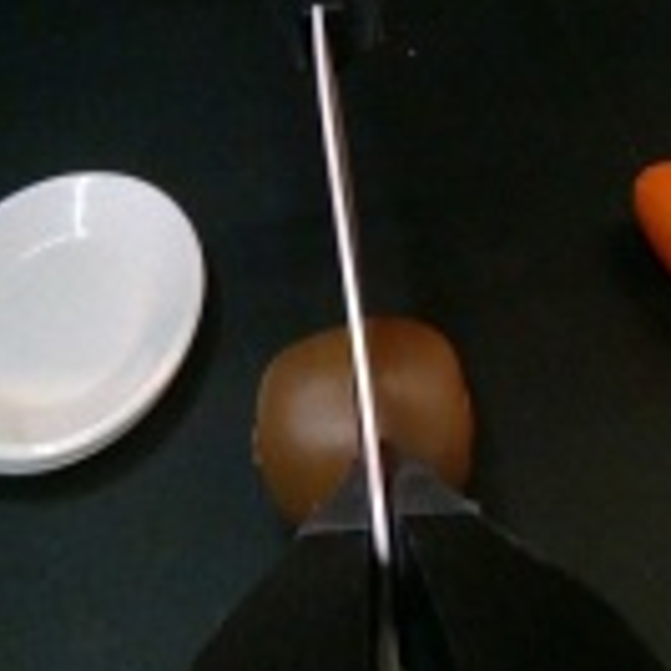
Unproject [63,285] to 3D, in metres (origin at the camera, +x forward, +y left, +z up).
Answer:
(0.290, 0.098, 0.014)

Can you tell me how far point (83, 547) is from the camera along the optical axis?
24.0 cm

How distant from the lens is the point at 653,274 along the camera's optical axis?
276 mm

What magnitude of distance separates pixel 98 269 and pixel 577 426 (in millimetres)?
174

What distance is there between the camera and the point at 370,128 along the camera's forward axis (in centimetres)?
32.4

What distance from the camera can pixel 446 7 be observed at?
1.191 feet

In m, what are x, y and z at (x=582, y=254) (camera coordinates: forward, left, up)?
(0.283, -0.089, 0.022)

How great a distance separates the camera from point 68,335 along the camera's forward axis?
0.916 ft

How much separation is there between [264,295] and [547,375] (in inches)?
3.98

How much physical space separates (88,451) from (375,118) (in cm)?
15.5

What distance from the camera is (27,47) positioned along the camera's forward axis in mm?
371

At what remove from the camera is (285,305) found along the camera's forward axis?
0.282 meters

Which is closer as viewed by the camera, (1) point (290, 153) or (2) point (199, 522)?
(2) point (199, 522)

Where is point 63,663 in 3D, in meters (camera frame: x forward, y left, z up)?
(0.223, 0.077, -0.070)

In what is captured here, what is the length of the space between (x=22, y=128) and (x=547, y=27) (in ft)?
0.753

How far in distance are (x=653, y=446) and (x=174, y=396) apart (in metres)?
0.155

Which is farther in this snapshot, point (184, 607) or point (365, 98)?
point (365, 98)

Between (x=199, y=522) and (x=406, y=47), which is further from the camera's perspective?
(x=406, y=47)

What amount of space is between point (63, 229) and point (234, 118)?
7.9 cm

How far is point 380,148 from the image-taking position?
31.8cm

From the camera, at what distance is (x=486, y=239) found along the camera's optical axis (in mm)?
290
